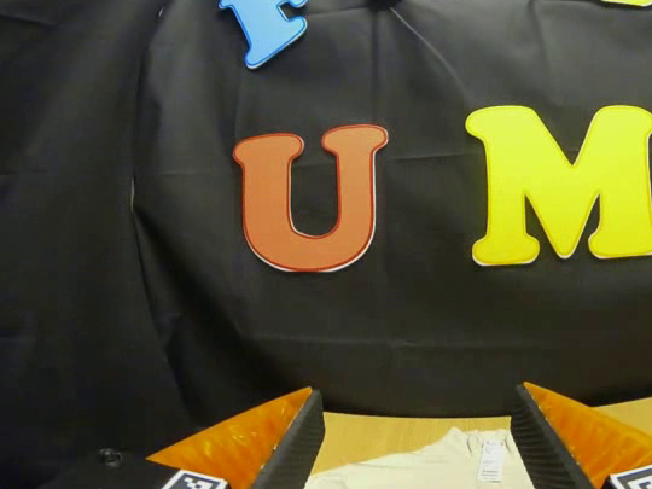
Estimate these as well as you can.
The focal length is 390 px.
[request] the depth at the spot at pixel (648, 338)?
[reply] 49.2 centimeters.
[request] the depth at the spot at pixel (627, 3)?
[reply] 44.2 centimeters.
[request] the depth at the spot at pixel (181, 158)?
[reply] 78.5 centimeters.
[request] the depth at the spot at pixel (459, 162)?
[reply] 59.2 centimeters.
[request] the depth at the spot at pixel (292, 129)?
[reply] 72.6 centimeters.
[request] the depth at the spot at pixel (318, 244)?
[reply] 70.8 centimeters.
